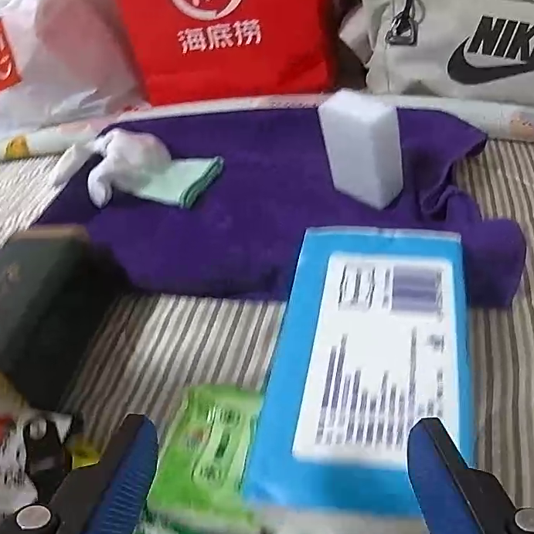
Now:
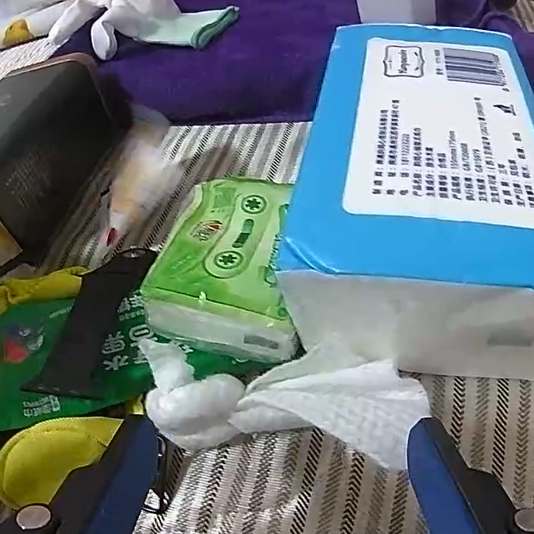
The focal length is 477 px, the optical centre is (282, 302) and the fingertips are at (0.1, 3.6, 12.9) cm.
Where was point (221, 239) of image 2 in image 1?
[204, 451]
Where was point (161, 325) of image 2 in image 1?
[159, 512]
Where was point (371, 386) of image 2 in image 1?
out of view
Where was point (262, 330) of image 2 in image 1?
[235, 527]
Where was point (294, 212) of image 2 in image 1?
[258, 444]
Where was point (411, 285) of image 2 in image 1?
[342, 514]
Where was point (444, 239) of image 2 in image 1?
[367, 482]
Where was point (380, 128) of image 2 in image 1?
[329, 369]
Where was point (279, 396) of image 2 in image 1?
out of view
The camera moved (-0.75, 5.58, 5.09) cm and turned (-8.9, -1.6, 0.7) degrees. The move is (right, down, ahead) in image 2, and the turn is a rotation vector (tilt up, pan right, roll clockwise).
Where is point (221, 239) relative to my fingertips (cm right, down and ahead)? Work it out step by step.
In image 1: (204, 451)
Lens distortion: small
Without the rotation = (204, 451) rotated by (8.9, 1.6, -0.7) degrees = (221, 373)
Disparity in y = 373 - 239 = 134 px
Pixels from centre = 373 - 302 = 71 px
Depth = (focal length * move down - pixels from centre * move ahead) / disparity = (477 * 5.58 - 71 * 5.09) / 134 = (2661.66 - 361.39) / 134 = 2300.27 / 134 = 17.2 cm
Right of the camera = (x - centre x) * depth / focal length = (221 - 282) * 17.2 / 477 = -2.2 cm
Down from the camera = (y - centre y) * depth / focal length = (239 - 302) * 17.2 / 477 = -2.3 cm
Offset = (right, down, depth) - fingertips = (-2.2, -2.3, 17.2) - (0.1, 3.6, 12.9) = (-2.3, -5.9, 4.3) cm
Between the fingers? no
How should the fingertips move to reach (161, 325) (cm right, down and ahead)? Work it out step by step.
In image 1: (159, 512)
Lens distortion: too large to triangulate
Estimated depth: about 16.4 cm
Right of the camera = (x - centre x) * depth / focal length = (161 - 282) * 16.4 / 477 = -4.2 cm
Down from the camera = (y - centre y) * depth / focal length = (325 - 302) * 16.4 / 477 = 0.8 cm
Offset = (right, down, depth) - fingertips = (-4.2, 0.8, 16.4) - (0.1, 3.6, 12.9) = (-4.3, -2.8, 3.5) cm
Between the fingers? no
